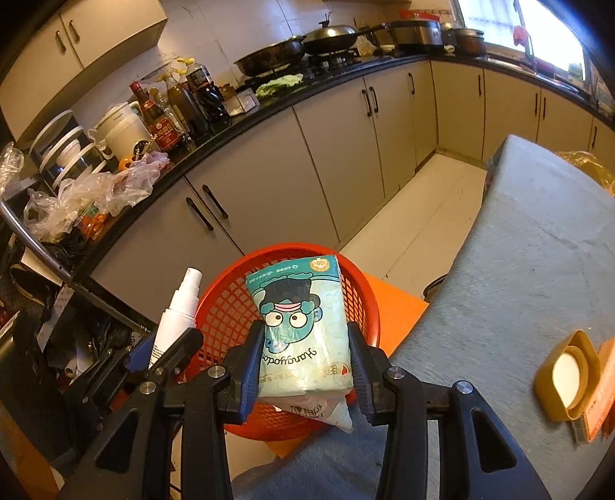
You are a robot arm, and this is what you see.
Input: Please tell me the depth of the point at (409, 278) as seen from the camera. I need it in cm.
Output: 98.8
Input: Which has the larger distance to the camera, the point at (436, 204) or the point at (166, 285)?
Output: point at (436, 204)
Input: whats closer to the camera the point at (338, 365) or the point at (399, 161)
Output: point at (338, 365)
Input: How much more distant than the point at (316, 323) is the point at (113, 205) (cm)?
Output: 33.1
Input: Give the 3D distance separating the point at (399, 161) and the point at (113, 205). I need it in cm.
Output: 131.0
